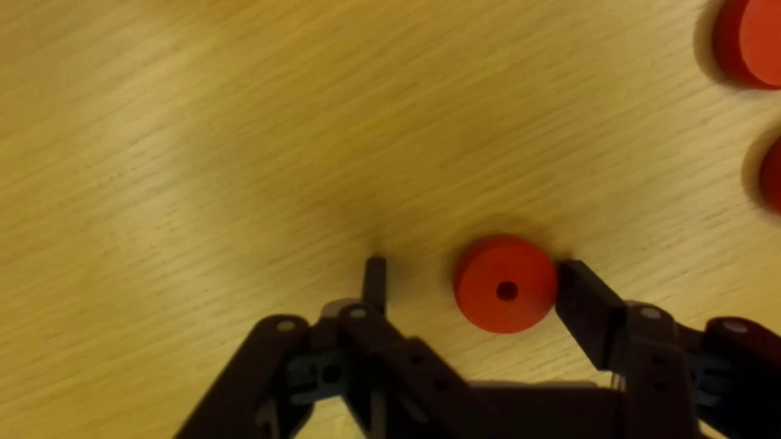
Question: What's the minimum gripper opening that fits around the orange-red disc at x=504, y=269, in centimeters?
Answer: 3.7 cm

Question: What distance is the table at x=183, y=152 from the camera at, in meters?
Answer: 0.151 m

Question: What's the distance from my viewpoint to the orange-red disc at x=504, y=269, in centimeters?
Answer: 15.5 cm

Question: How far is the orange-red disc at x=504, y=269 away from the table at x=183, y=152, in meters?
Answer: 0.116 m

